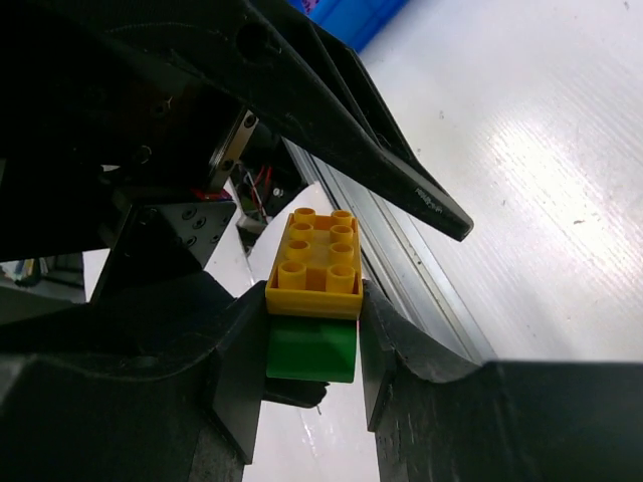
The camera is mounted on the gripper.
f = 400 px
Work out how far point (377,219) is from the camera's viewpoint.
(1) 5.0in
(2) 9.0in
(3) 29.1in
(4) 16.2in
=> 4
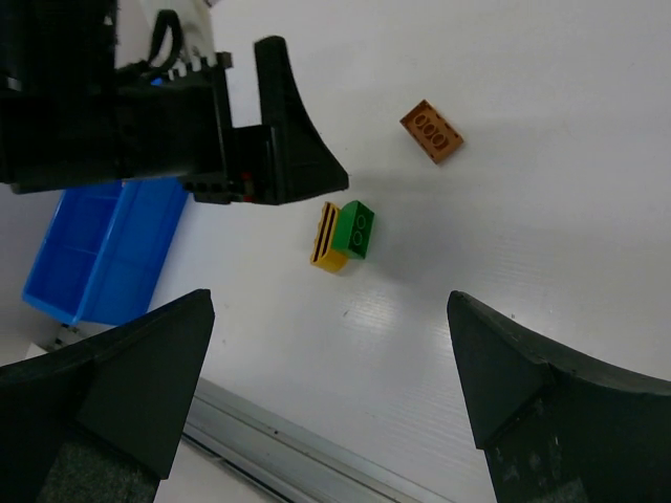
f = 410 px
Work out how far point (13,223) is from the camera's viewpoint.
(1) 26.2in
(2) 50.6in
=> 1
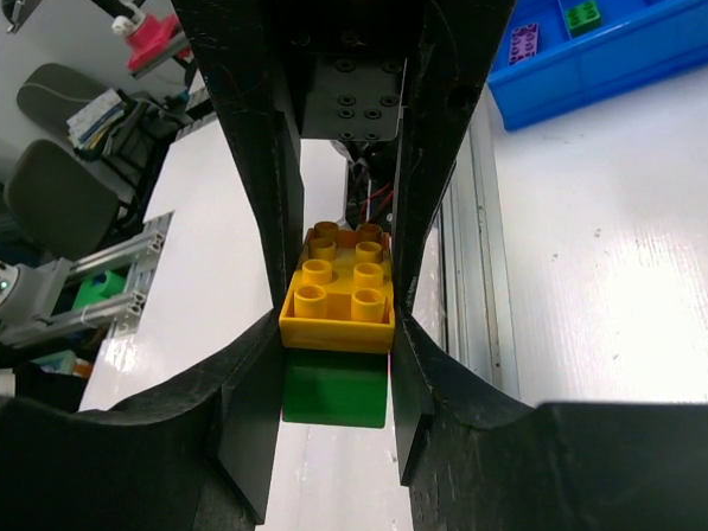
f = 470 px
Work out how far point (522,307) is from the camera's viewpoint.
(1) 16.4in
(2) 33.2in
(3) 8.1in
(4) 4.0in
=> 1
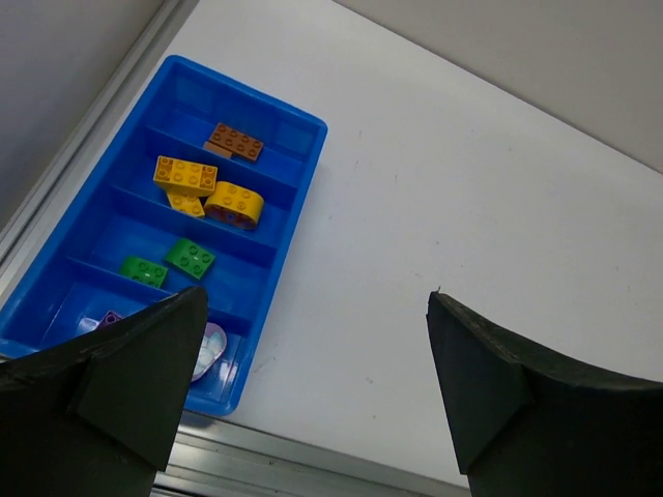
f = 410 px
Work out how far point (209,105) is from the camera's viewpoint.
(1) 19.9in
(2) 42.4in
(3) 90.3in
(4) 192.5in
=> 1
